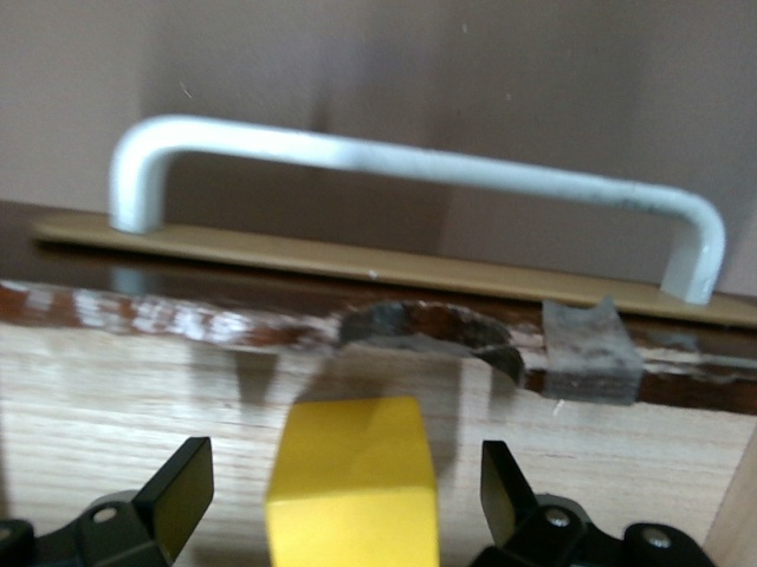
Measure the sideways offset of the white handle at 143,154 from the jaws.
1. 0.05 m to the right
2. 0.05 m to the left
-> 2
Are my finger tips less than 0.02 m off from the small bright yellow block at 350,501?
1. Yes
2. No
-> 2
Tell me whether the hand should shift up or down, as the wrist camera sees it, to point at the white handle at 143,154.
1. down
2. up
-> 2
